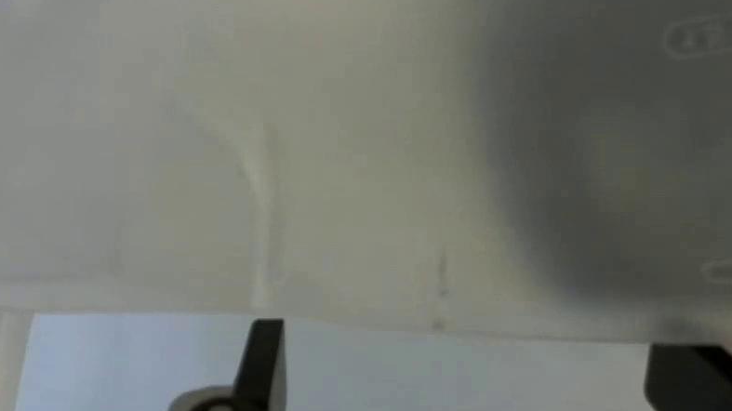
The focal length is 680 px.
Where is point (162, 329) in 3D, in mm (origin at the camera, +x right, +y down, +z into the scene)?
(-125, 76, 410)

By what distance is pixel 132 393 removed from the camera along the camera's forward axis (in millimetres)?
412

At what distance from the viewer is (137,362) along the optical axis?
41.9 cm

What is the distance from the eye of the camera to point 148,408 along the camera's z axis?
39.6 cm

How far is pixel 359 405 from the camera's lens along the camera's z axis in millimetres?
262

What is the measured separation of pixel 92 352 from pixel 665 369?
0.42 meters

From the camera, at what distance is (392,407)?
0.819 feet

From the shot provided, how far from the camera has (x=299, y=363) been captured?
296 mm

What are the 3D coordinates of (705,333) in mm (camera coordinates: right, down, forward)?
(69, 26, 140)

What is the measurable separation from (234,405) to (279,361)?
25 millimetres

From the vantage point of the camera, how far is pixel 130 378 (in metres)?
0.42

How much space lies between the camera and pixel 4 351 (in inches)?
26.65

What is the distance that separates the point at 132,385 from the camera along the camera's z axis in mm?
415

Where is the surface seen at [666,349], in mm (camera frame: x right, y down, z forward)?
(66, 32, 152)

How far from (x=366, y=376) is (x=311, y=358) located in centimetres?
3.7
